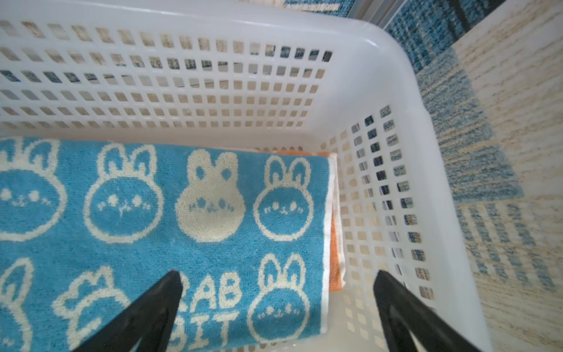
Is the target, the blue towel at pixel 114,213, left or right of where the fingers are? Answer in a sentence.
To grasp the blue towel at pixel 114,213, the jaws have to slide left.

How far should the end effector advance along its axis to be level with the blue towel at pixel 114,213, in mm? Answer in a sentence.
Depth-wise, along the approach, the blue towel at pixel 114,213 lies in front of the fingers by 52 mm.

